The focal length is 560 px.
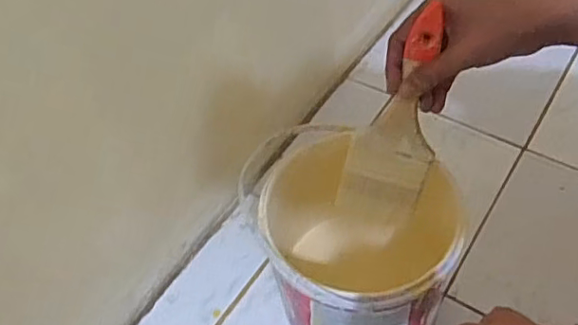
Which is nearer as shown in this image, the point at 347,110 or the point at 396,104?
the point at 396,104

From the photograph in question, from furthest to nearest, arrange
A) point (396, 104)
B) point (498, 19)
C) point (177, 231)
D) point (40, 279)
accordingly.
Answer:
point (177, 231), point (40, 279), point (396, 104), point (498, 19)

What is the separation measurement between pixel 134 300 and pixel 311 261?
0.214 meters

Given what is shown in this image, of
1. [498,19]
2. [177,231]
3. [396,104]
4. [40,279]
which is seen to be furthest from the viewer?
[177,231]

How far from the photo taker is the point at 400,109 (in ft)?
1.535

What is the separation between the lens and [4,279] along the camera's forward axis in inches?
24.33

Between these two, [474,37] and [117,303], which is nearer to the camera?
[474,37]

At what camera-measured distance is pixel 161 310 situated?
661mm

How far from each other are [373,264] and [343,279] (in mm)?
39

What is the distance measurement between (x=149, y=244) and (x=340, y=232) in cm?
23.2

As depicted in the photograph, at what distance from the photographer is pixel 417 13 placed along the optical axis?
1.466ft

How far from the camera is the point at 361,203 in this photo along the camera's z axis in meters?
0.528

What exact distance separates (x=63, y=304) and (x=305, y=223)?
0.930 ft

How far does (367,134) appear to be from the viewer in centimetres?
48.8

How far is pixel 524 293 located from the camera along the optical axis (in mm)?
623

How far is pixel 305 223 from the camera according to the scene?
0.651 metres

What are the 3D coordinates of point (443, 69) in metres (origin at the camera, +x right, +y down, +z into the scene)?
(0.119, -0.072, 0.431)

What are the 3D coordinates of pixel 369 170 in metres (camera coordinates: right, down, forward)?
(0.073, 0.007, 0.507)

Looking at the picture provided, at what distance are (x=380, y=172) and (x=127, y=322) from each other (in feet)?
1.164

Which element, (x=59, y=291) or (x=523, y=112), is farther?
(x=523, y=112)

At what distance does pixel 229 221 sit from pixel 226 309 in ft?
0.386

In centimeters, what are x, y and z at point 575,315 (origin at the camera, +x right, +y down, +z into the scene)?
(31.1, 16.6, 60.1)

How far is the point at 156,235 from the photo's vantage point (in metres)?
0.693
